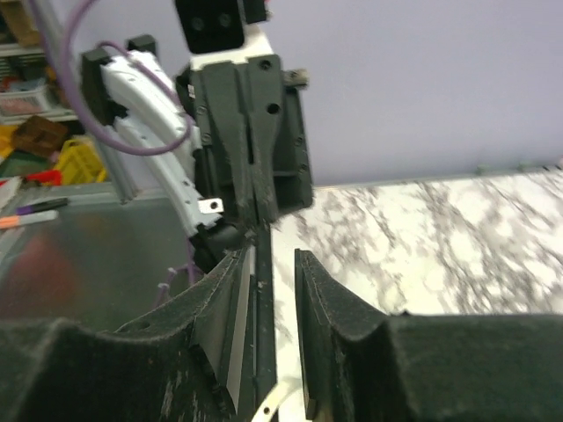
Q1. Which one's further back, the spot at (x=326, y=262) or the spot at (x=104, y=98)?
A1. spot at (x=326, y=262)

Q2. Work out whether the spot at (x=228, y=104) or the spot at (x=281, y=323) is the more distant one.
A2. spot at (x=281, y=323)

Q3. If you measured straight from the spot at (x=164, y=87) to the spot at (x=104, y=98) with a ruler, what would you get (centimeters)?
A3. 9.9

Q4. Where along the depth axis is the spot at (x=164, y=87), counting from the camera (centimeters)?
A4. 40.1

